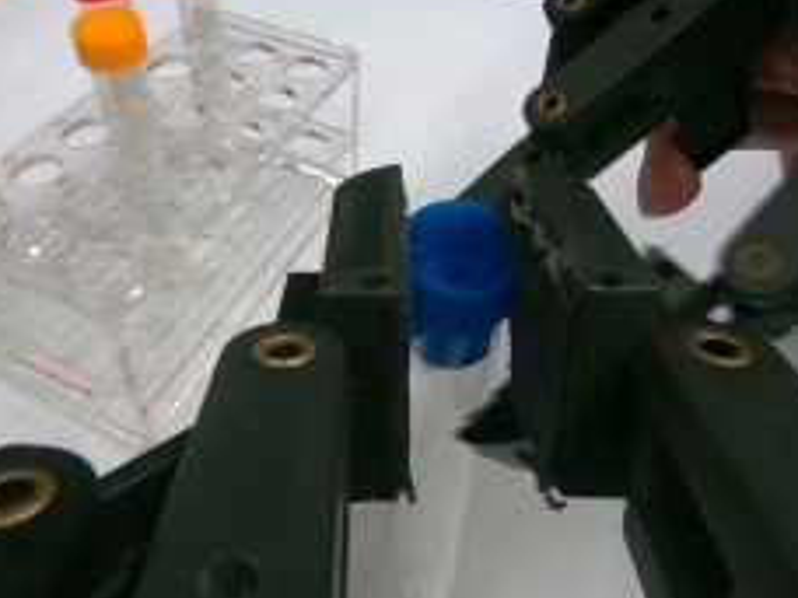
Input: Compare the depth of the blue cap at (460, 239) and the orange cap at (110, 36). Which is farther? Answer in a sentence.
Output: Of the blue cap at (460, 239) and the orange cap at (110, 36), the one farther from the camera is the orange cap.
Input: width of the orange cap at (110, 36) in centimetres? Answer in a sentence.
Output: To grasp the orange cap at (110, 36), the gripper must open about 2.0cm.
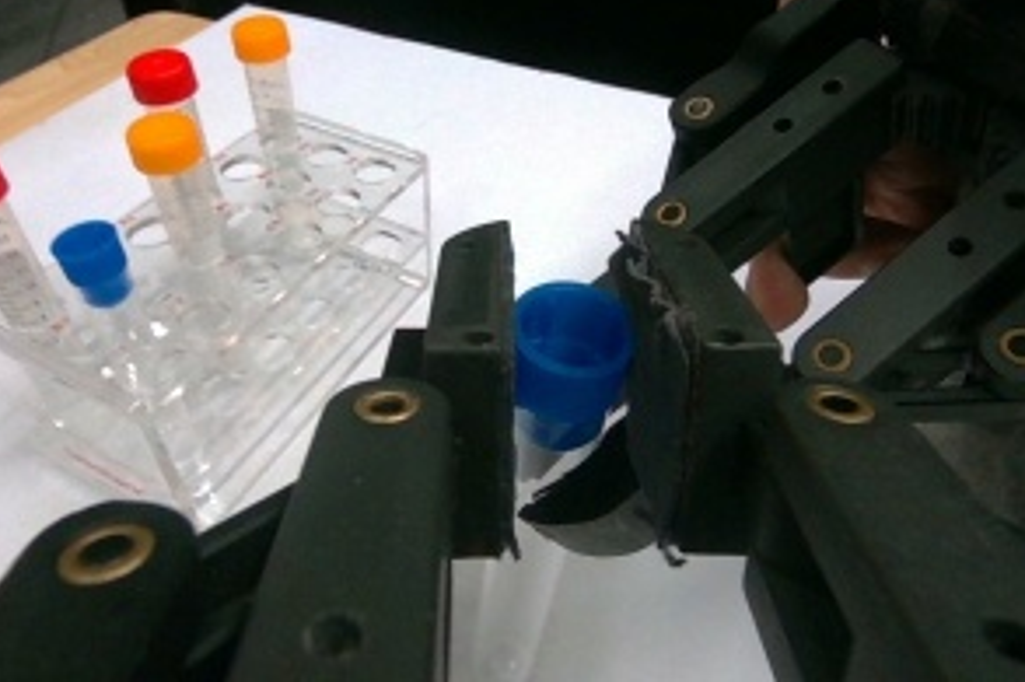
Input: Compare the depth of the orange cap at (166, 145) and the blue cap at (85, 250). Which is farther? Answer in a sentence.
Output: Of the orange cap at (166, 145) and the blue cap at (85, 250), the one farther from the camera is the orange cap.
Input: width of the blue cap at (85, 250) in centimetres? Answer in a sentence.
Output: To grasp the blue cap at (85, 250), the gripper must open about 1.5cm.
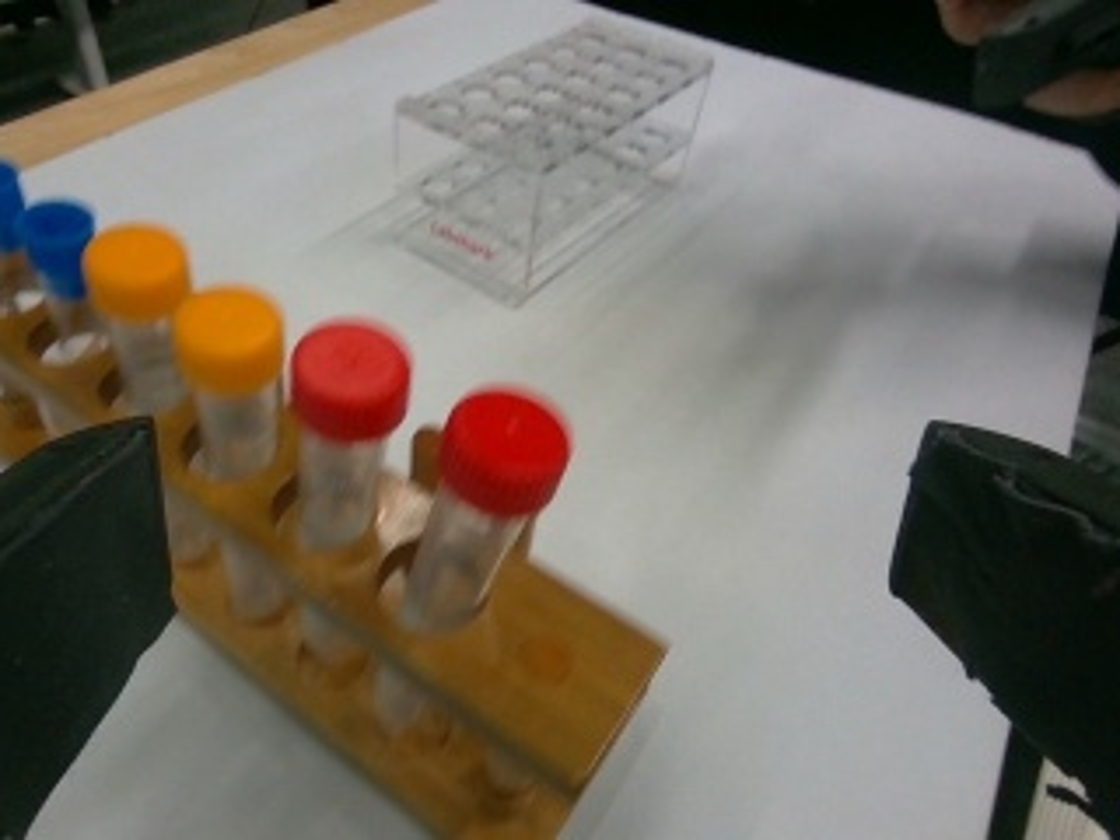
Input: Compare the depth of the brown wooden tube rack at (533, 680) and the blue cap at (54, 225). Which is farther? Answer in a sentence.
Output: Of the brown wooden tube rack at (533, 680) and the blue cap at (54, 225), the one farther from the camera is the blue cap.
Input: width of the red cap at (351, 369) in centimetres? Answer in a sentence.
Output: To grasp the red cap at (351, 369), the gripper must open about 1.9cm.
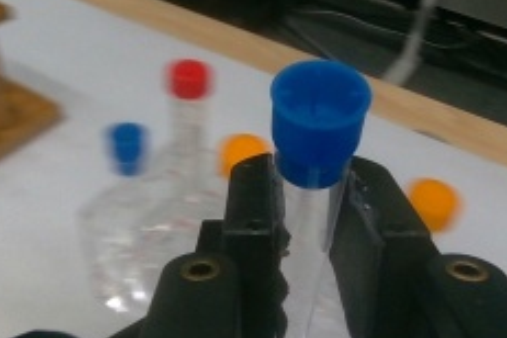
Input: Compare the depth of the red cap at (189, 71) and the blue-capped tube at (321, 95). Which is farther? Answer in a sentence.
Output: Of the red cap at (189, 71) and the blue-capped tube at (321, 95), the one farther from the camera is the red cap.
